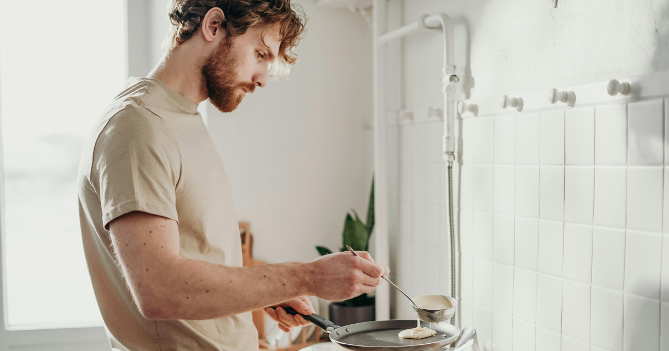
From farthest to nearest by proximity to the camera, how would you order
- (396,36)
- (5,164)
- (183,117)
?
(5,164), (396,36), (183,117)

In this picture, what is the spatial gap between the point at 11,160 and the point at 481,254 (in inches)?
82.2

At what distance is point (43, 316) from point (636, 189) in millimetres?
2425

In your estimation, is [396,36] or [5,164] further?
[5,164]

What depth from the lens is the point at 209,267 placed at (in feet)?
2.52

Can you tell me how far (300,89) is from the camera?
2242mm

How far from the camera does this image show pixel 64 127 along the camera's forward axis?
2264mm

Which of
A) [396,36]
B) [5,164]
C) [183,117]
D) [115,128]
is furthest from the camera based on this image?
[5,164]

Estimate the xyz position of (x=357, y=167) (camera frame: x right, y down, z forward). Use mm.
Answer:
(113, -37, 2361)

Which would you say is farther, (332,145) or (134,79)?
(332,145)

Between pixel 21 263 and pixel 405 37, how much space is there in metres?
2.01

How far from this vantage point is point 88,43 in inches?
89.8

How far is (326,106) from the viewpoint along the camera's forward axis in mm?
2293

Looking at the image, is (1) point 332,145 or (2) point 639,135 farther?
(1) point 332,145

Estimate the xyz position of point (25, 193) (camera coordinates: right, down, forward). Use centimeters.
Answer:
(-143, 8, 223)

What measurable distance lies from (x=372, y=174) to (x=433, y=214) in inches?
23.4

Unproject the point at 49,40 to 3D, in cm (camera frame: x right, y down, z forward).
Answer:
(-132, -63, 223)

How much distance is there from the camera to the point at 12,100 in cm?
221

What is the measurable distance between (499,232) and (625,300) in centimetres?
42

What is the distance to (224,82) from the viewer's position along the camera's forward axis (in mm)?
1024

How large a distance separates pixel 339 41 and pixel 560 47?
1.22m

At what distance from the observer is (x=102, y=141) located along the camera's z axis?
0.78m

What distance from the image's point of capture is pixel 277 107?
2213 mm
